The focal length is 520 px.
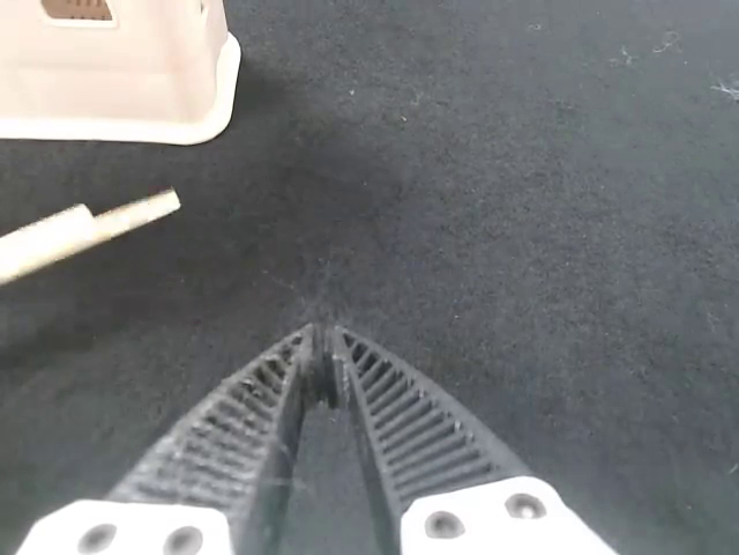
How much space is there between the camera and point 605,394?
0.584 feet

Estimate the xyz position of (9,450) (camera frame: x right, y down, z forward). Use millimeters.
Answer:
(-117, 53, 161)

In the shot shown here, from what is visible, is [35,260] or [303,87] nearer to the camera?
[35,260]

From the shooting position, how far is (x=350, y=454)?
165mm

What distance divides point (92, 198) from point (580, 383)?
19.5cm

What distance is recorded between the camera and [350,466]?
0.537ft

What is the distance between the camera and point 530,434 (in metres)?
0.171

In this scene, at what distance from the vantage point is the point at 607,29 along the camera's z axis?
26.8 centimetres

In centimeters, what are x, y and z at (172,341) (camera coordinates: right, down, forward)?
(-7.3, 2.2, 18.0)

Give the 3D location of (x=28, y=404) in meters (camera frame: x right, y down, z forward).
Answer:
(-0.115, 0.041, 0.168)

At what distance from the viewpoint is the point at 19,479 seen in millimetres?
157

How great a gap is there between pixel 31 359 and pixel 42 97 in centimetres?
10.2

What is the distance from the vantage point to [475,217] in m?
0.210

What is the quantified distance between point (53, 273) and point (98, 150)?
0.186ft

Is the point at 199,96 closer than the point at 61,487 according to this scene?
No

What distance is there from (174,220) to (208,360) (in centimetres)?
6.0

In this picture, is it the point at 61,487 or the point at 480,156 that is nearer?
the point at 61,487

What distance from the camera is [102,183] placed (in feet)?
0.684

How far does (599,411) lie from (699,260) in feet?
0.257

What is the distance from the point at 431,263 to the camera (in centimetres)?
19.9

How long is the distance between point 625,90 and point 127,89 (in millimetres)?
218
